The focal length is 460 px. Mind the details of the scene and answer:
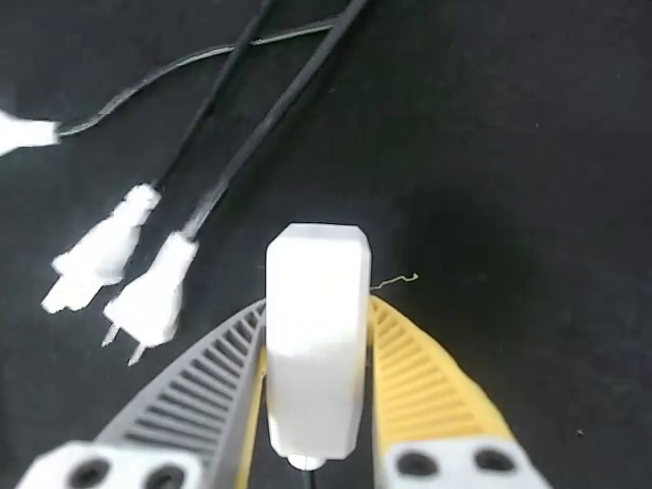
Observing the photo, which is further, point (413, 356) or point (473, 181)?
point (473, 181)

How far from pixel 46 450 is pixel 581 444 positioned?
20.3 cm

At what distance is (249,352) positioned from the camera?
0.105 meters

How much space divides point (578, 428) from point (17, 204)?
0.766 feet

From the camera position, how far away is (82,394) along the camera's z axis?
18.7cm

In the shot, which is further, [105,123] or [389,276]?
[105,123]

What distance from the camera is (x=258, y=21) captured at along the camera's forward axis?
0.185 meters

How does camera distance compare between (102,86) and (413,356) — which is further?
(102,86)

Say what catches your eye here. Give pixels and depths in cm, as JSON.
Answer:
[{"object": "white outlet socket", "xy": [313, 357], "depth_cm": 10.9}]

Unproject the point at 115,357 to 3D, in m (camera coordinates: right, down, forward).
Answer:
(-0.080, 0.047, 0.186)

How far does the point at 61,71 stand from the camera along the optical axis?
20.0 centimetres

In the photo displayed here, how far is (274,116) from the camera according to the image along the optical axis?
6.88 inches

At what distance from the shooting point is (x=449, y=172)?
0.169m

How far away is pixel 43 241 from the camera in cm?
19.5

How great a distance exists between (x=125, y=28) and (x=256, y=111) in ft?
0.229

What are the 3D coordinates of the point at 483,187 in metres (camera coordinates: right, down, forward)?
(0.061, -0.018, 0.167)

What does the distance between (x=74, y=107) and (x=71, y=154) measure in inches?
0.80

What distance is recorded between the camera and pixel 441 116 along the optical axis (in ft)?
0.561
